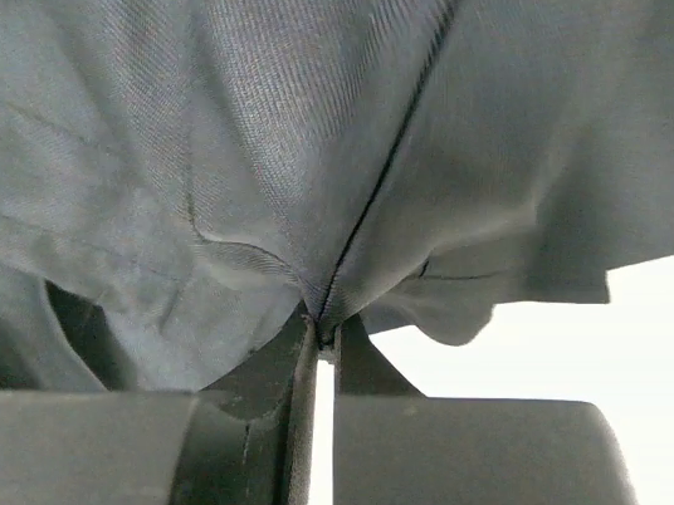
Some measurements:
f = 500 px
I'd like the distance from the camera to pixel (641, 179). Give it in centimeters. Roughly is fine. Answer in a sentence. From the lens, pixel (641, 179) is about 17 cm away.
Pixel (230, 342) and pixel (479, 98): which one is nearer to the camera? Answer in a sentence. Between pixel (230, 342) and pixel (479, 98), the one that comes first in depth is pixel (479, 98).
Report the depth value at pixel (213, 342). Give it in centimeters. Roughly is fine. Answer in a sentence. Pixel (213, 342) appears at a camera distance of 21 cm.
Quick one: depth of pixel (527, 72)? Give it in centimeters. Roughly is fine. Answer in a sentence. Along the camera's viewing axis, pixel (527, 72) is 14 cm out.
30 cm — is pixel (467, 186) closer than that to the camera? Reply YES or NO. YES
